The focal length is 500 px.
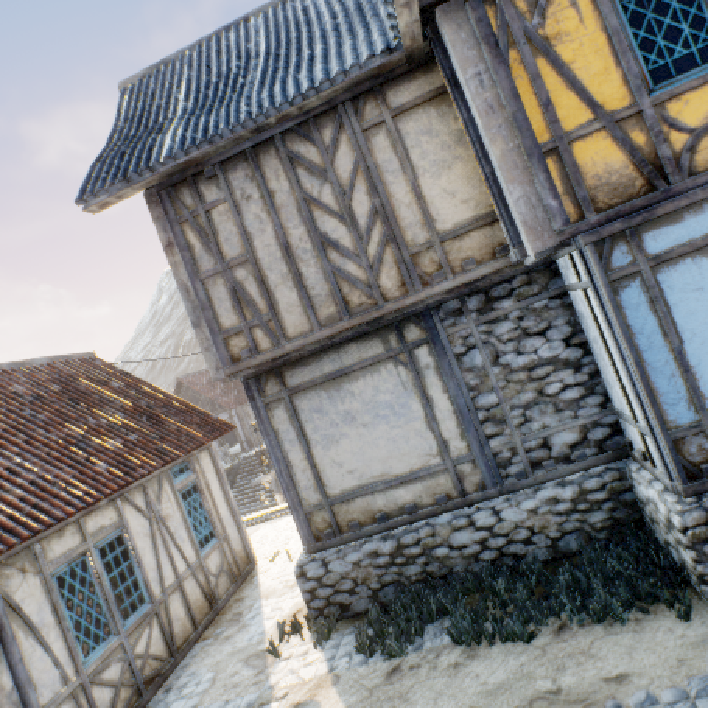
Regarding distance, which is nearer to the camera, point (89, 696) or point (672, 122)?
point (672, 122)

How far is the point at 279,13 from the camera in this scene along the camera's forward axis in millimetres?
8454

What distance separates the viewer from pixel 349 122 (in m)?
6.55

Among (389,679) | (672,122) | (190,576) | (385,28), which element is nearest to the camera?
(672,122)

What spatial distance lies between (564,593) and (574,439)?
6.61ft

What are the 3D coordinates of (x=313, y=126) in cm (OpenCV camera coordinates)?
(-54, -312, 666)

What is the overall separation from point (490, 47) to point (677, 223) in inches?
109

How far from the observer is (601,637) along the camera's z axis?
5.29 m

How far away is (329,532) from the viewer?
7773 mm

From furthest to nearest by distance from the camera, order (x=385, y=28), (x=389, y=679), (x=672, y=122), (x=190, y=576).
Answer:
(x=190, y=576) > (x=385, y=28) > (x=389, y=679) > (x=672, y=122)

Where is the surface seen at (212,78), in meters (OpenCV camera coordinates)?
(-2.34, -4.59, 8.09)

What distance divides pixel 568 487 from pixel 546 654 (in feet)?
7.16

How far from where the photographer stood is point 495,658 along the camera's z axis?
18.4 ft

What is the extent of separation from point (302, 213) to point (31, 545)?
220 inches

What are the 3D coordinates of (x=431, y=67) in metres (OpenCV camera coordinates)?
(1.03, -3.76, 6.30)

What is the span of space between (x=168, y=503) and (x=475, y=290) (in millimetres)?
6742

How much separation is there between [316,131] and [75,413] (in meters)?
7.25

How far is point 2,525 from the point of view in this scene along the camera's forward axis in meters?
6.60

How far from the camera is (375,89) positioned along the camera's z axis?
644 centimetres

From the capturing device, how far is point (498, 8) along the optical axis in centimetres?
523

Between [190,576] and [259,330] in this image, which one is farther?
[190,576]

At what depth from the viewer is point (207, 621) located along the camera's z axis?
9.27 m
